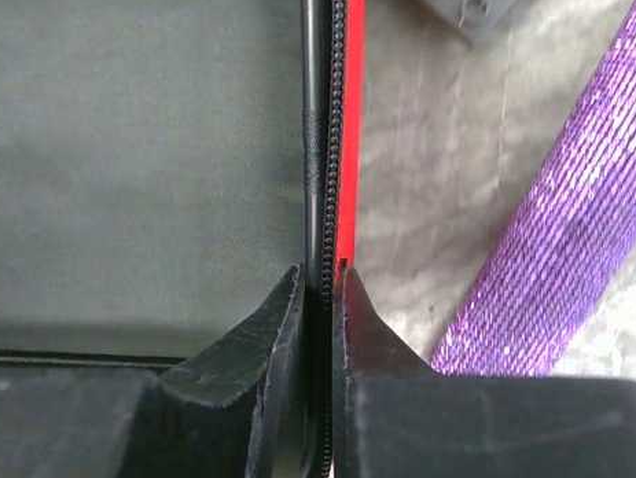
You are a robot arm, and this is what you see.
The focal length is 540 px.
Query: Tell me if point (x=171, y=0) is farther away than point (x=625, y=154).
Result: Yes.
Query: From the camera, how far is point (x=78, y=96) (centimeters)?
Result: Maybe 20.6cm.
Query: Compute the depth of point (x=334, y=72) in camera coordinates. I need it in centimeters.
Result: I'd say 12.4cm.
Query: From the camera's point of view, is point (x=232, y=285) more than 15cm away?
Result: Yes.
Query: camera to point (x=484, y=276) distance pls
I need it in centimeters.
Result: About 18.7cm from the camera.
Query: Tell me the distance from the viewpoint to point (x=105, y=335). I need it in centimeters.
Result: It's 22.3cm away.
